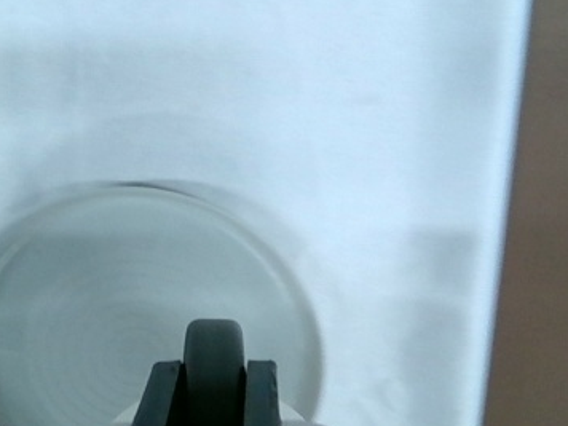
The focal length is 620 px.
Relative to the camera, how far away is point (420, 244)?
30.3 cm

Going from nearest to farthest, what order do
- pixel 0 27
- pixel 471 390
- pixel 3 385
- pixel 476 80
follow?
pixel 0 27, pixel 476 80, pixel 3 385, pixel 471 390

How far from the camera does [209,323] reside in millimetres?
175

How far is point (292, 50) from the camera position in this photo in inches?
10.65

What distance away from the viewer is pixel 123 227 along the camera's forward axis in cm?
28.5

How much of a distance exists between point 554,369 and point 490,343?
3.9cm

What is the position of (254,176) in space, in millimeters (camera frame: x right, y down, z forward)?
(-14, -17, 287)

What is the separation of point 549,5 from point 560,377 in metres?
0.189

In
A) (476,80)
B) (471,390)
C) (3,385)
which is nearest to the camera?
(476,80)

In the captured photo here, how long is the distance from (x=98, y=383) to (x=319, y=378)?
11.1cm

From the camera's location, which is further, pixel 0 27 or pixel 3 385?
pixel 3 385

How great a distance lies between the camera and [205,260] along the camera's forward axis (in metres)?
0.293

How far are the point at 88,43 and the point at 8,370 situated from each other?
16.4 centimetres

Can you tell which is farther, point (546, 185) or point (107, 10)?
point (546, 185)

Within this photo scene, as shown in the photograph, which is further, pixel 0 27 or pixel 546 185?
pixel 546 185

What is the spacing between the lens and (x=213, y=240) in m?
0.290

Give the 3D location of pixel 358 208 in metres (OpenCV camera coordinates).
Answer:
(0.035, -0.003, 0.295)

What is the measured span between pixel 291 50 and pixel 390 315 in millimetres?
139

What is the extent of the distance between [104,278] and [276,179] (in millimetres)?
94

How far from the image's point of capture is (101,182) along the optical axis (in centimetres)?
28.2

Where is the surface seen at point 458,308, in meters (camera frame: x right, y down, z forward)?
(0.087, 0.047, 0.315)

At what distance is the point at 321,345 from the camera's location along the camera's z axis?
316 mm

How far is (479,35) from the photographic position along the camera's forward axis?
275 millimetres
